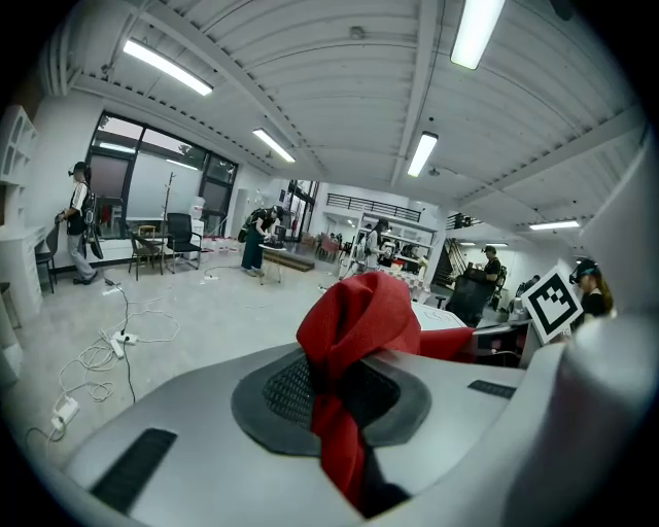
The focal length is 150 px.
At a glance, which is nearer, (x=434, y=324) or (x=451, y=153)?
(x=434, y=324)

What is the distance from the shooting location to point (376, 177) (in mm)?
3545

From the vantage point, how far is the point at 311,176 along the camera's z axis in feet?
13.575

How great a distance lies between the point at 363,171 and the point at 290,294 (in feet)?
10.849

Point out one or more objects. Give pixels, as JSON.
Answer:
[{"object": "tablecloth", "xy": [355, 320]}]

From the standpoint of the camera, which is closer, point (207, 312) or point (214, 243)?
point (207, 312)

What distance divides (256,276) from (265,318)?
52.64 inches

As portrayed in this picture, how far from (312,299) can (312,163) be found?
298.2 centimetres

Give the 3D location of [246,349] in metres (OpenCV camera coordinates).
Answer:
(-0.655, 0.710, 1.150)

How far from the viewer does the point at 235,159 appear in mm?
3169

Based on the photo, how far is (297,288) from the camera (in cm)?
273.1

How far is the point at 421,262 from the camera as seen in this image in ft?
6.987

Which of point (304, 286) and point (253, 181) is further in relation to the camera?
point (253, 181)

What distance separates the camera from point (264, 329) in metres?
1.464

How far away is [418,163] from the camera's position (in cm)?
183.6

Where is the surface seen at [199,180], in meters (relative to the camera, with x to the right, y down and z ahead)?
(-2.826, -1.952, 2.698)

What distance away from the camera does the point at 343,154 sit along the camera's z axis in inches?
111.38

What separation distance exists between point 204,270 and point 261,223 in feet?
4.347
